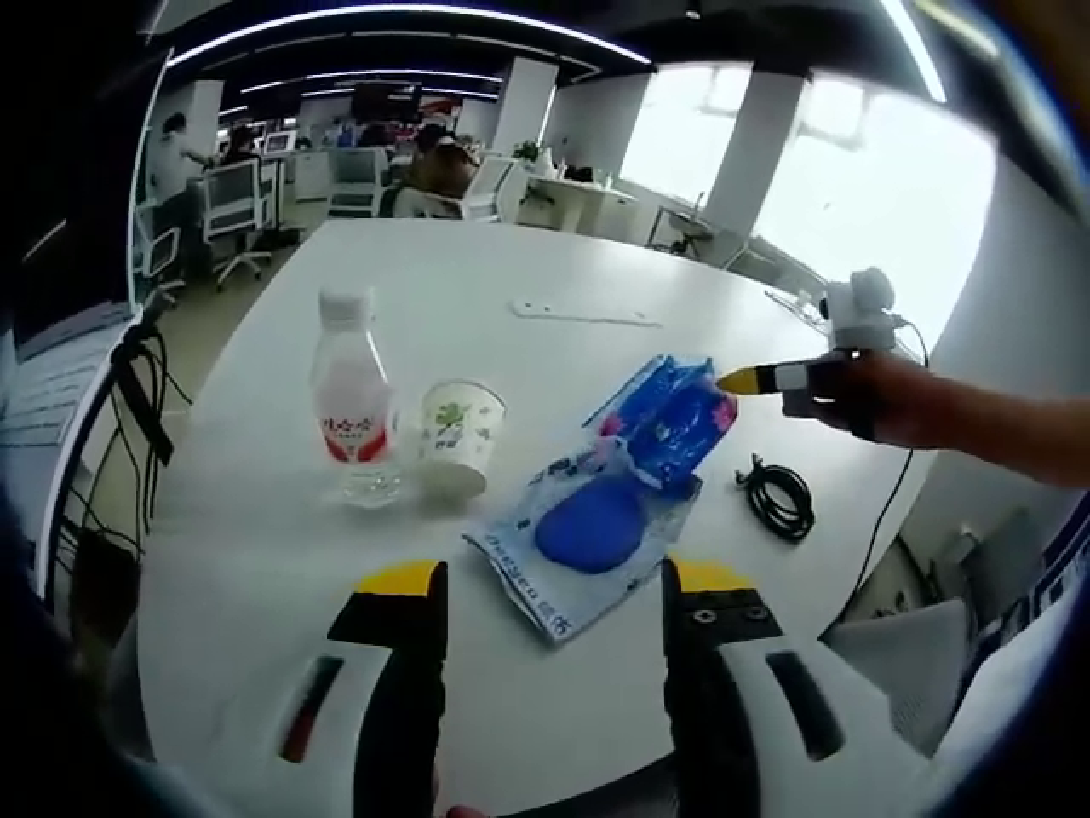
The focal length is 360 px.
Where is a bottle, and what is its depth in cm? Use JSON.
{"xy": [349, 384], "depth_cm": 17.5}
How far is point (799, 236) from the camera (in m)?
2.134
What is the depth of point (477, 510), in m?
0.278
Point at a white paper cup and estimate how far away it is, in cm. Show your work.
Location: (464, 409)
Endpoints: (459, 498), (465, 381)
Size in the image = sqrt((465 - 459)^2 + (498 - 381)^2) = 117 px
Actual size ≈ 9.6 cm
Distance = focal length * actual size / size in the image = 360 * 9.6 / 117 = 29.5 cm
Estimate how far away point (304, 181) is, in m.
3.268
